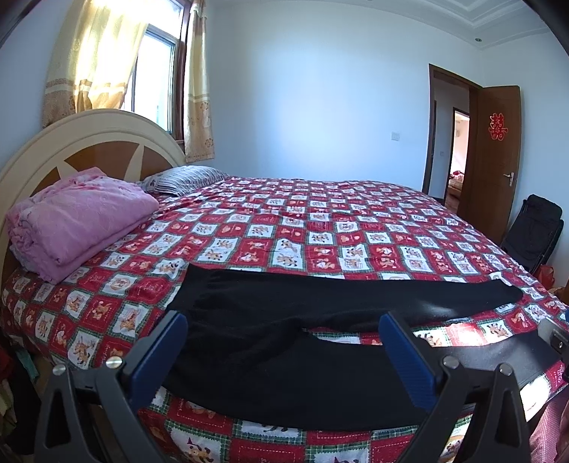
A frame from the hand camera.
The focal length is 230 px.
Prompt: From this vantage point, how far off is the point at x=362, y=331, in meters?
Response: 0.350 m.

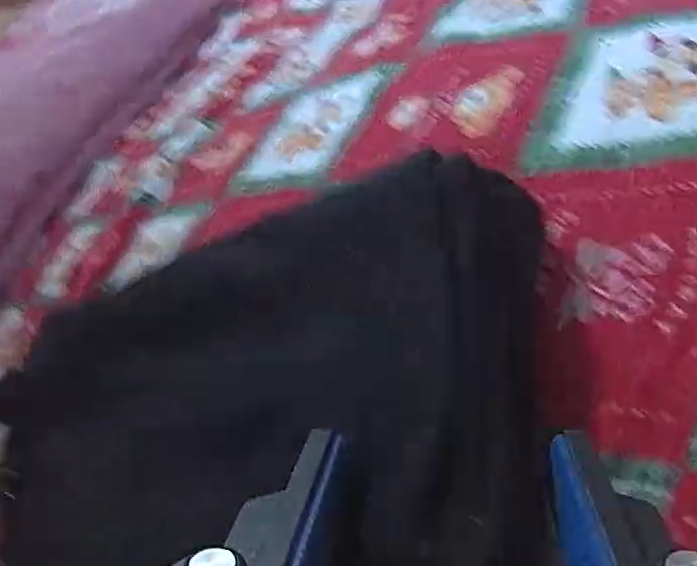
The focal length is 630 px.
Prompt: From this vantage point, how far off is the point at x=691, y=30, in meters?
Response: 0.195 m.

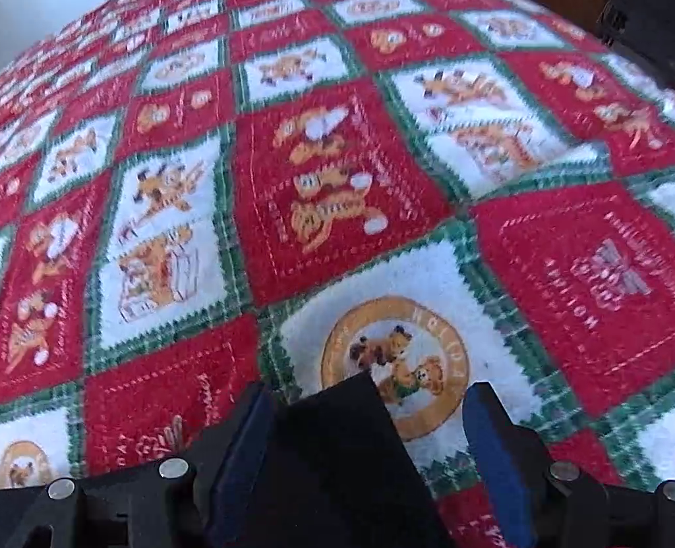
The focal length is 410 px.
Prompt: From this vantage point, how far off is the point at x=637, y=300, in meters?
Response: 0.126 m.

